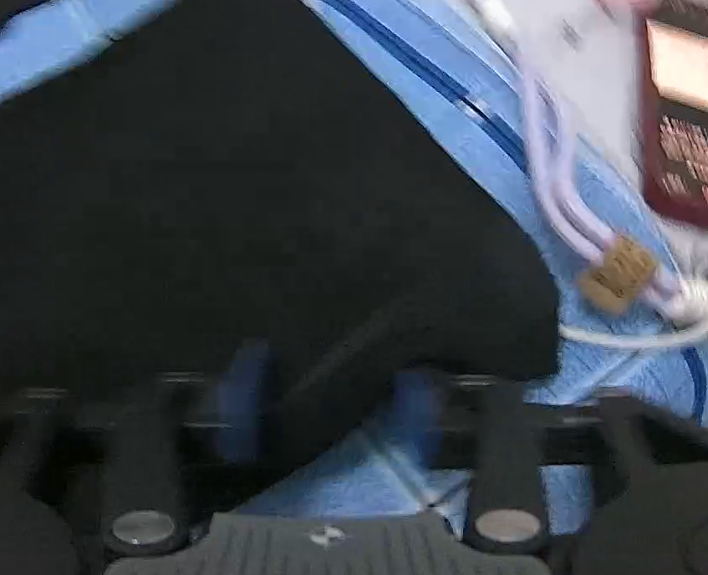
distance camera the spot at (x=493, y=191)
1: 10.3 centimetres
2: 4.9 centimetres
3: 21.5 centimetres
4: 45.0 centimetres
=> 3
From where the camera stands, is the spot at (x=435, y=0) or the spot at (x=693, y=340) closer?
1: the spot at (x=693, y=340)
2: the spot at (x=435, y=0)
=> 1
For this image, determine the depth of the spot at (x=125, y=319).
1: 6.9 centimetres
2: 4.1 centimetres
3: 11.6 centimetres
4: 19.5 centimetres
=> 4
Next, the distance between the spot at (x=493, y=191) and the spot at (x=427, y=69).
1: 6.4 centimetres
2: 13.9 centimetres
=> 1
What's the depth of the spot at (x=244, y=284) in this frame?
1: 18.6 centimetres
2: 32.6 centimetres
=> 1
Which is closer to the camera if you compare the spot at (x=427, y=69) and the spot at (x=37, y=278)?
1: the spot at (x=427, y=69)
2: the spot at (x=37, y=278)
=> 2
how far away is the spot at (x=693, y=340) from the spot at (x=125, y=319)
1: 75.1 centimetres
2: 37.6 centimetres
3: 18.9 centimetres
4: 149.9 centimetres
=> 3
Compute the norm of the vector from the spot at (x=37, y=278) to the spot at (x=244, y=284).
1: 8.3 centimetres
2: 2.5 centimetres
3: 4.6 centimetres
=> 1
